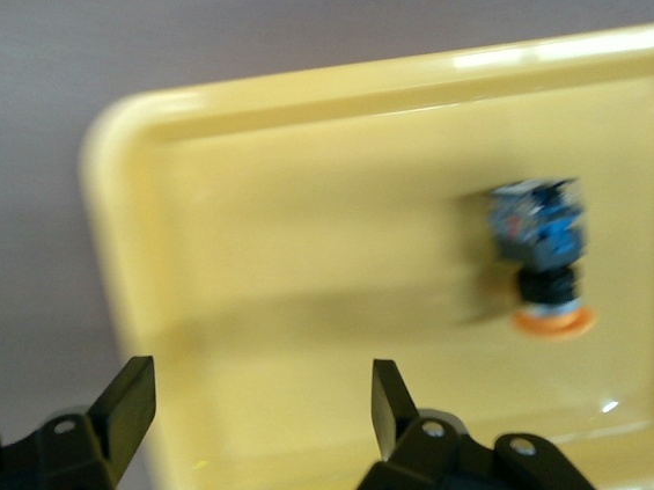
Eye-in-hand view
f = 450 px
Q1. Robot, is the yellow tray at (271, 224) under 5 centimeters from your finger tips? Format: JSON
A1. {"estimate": false}

